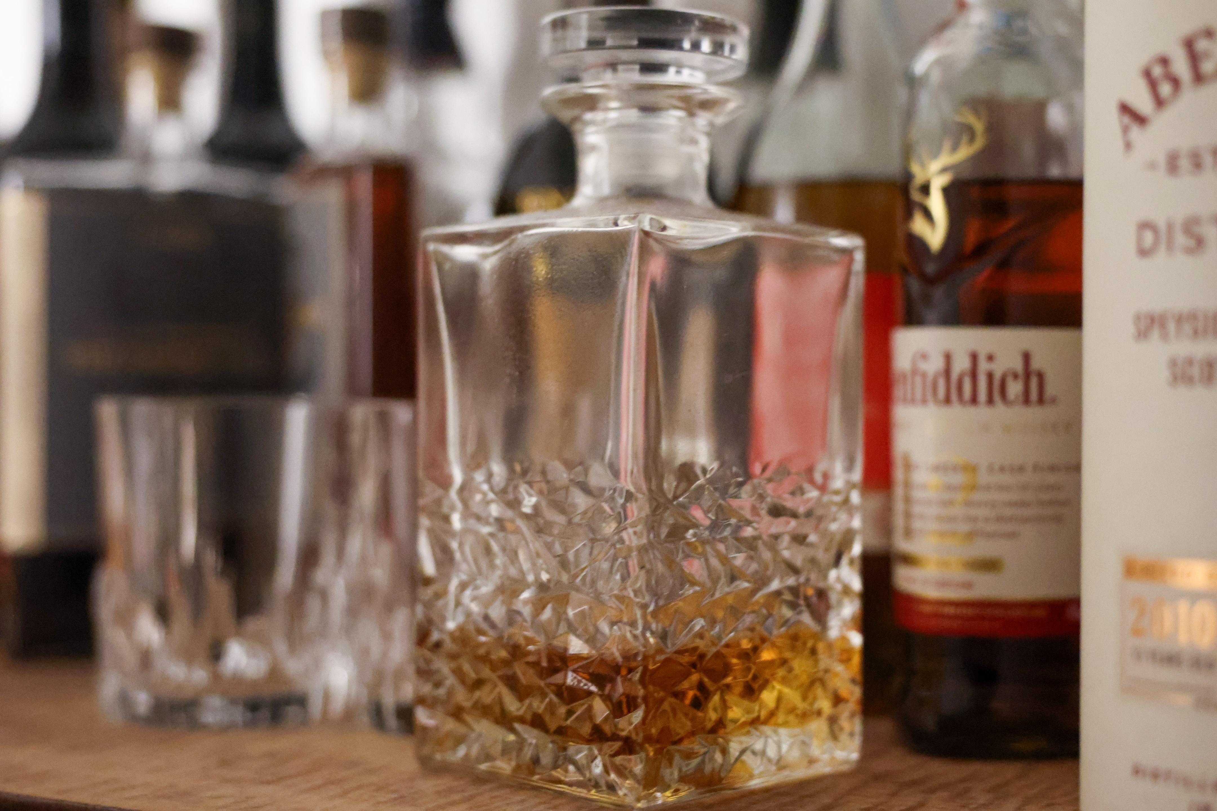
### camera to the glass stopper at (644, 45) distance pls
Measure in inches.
Estimated at 19.5 inches.

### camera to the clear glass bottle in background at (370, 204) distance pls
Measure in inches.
Estimated at 25.8 inches.

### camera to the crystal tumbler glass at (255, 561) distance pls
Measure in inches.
Estimated at 22.6 inches.

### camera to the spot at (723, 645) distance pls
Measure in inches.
Estimated at 19.1 inches.

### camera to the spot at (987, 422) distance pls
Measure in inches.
Estimated at 20.2 inches.

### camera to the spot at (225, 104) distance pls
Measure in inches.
Estimated at 31.1 inches.

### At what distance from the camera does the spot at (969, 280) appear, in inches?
Estimated at 20.6 inches.

